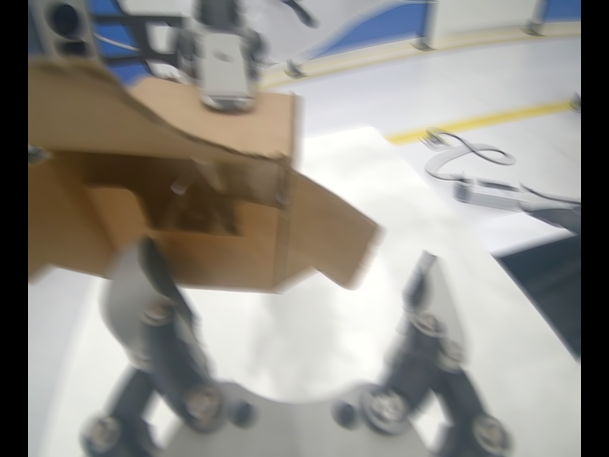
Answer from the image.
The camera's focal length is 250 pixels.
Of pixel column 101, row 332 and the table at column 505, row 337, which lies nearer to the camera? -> The table at column 505, row 337, by the look of it.
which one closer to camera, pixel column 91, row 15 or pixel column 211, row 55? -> Pixel column 211, row 55 sits closer.
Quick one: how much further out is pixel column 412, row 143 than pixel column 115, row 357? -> About 52.2 in further away.
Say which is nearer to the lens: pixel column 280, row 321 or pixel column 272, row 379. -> pixel column 272, row 379
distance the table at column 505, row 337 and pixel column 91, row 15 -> About 17.7 in apart.
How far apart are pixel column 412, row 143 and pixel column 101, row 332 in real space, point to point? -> I'd say 69.8 in.
